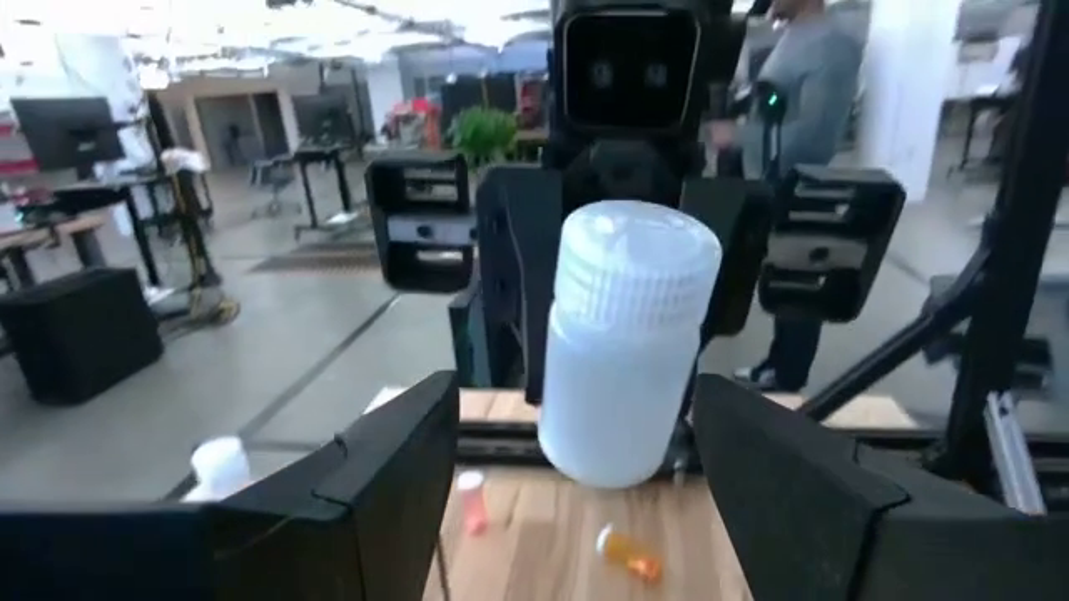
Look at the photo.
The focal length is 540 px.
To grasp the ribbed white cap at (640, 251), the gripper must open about 3.0 cm.
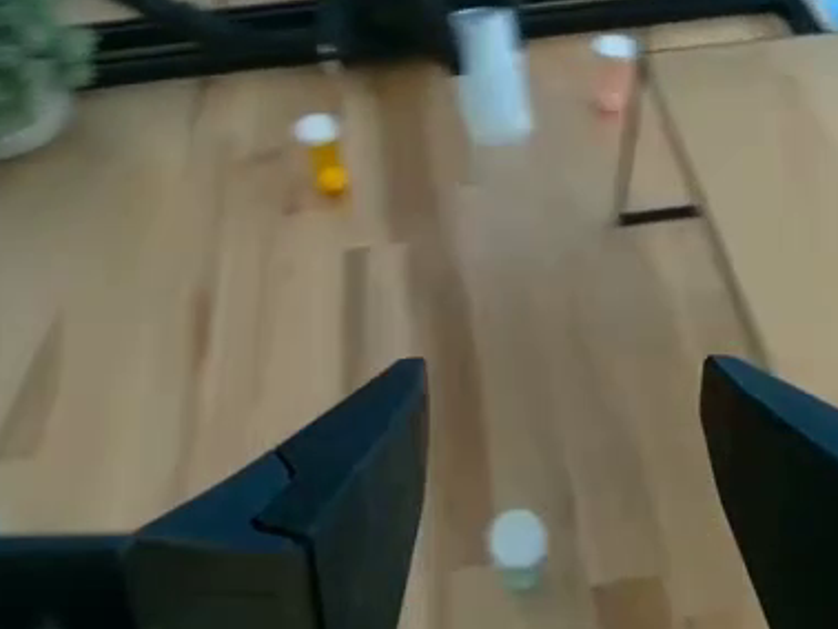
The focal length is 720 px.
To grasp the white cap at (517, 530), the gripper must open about 2.7 cm.
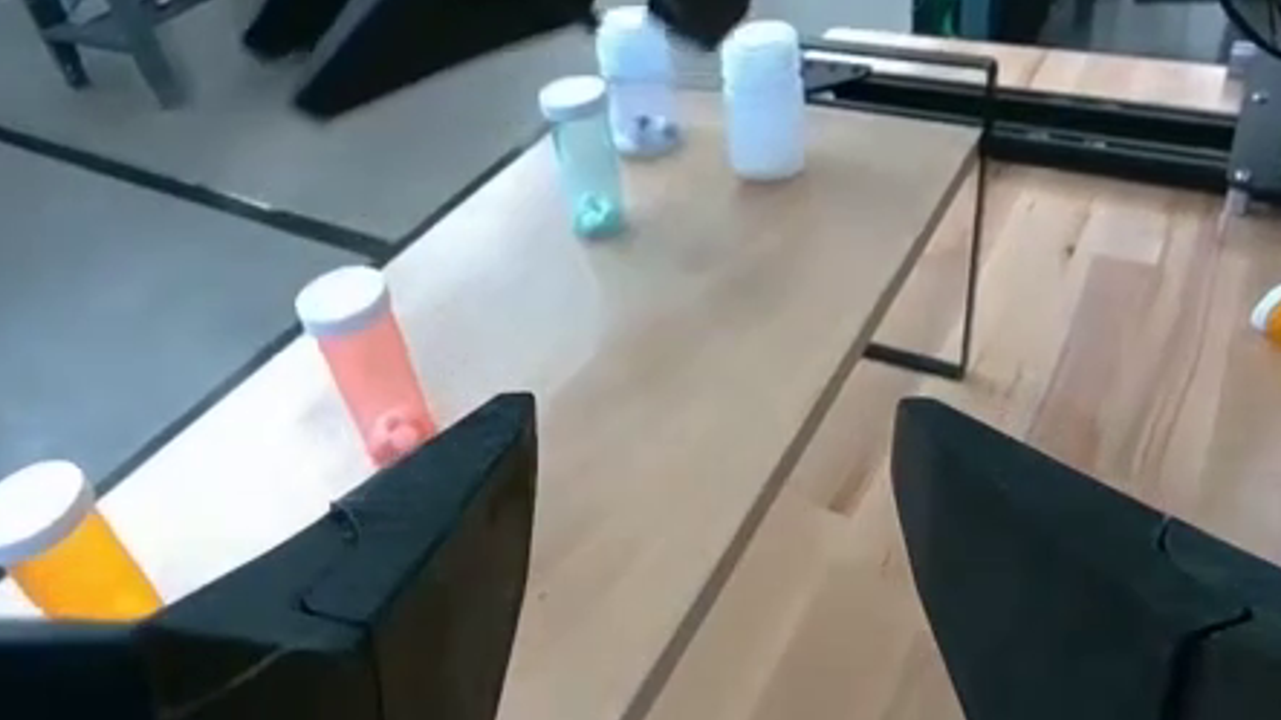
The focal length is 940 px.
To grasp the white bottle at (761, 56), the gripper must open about 3.2 cm.
